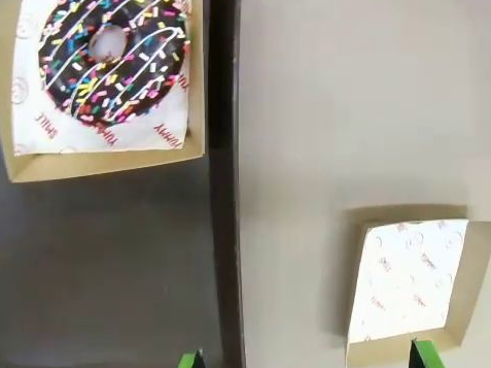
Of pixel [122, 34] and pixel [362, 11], pixel [122, 34] is higher.
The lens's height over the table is 25.8 centimetres.
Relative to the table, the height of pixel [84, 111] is 4.3 centimetres.
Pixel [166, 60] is 4.5 centimetres above the table.
